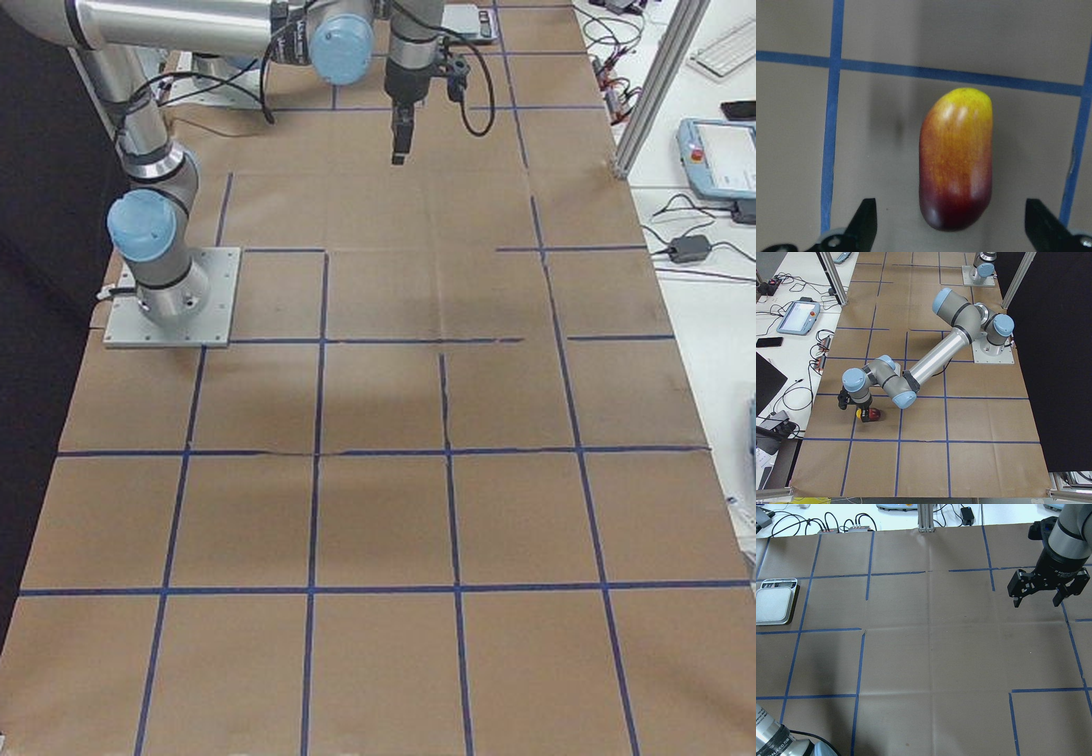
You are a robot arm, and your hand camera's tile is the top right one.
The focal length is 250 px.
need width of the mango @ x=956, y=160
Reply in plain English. That'd be about 5.5 centimetres.
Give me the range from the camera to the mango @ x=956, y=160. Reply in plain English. About 17.6 centimetres from the camera.
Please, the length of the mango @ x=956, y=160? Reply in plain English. 10.9 centimetres.
